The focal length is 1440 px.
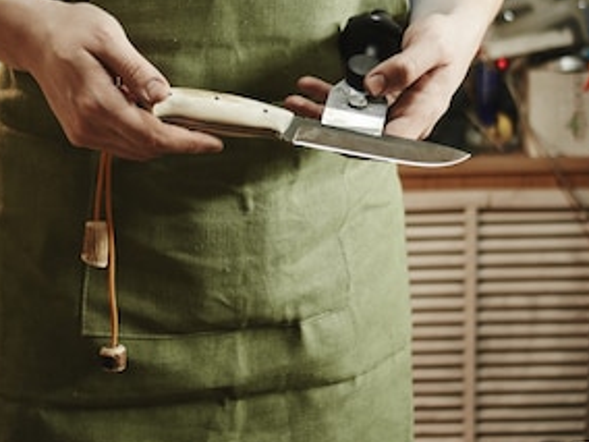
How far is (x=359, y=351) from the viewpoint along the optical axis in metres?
1.39

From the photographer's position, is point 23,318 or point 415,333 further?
point 415,333

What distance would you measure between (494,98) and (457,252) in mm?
428

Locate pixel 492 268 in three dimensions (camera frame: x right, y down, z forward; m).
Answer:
(0.49, 0.12, 3.63)

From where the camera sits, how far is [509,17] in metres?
3.76

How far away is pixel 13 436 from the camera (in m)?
1.34

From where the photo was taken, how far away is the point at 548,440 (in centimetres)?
372

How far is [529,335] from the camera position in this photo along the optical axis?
3.68 meters

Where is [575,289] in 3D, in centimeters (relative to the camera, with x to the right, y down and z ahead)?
(70, 17, 365)

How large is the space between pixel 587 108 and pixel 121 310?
250 cm

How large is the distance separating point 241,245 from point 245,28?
0.19m

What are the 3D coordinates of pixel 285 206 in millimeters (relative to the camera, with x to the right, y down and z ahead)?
(-9, -13, 1304)

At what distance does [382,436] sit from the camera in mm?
1437

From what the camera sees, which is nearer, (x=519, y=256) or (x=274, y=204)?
(x=274, y=204)

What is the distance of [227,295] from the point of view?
51.0 inches

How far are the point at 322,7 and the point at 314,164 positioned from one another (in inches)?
5.7

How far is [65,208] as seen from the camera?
1289 mm

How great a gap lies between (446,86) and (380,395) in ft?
1.07

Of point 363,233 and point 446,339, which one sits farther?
point 446,339

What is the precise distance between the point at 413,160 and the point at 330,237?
192mm

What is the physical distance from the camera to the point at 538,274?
364cm
